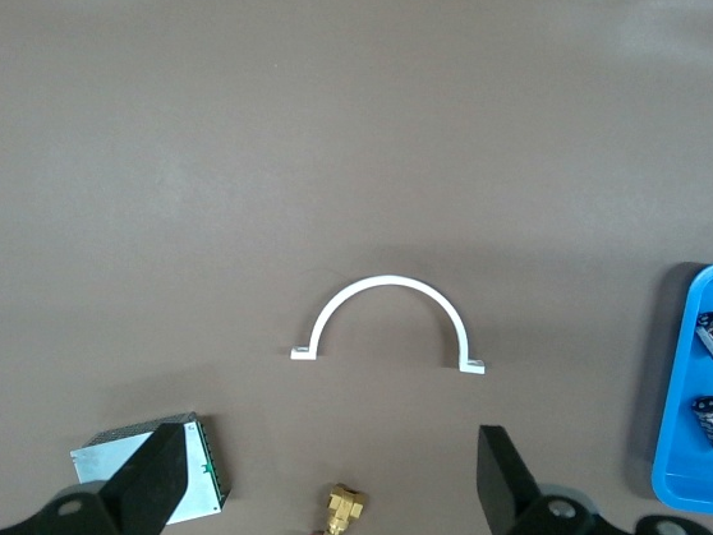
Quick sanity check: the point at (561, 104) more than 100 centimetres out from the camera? no
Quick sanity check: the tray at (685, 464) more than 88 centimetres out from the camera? no
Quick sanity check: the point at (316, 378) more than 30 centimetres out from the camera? yes
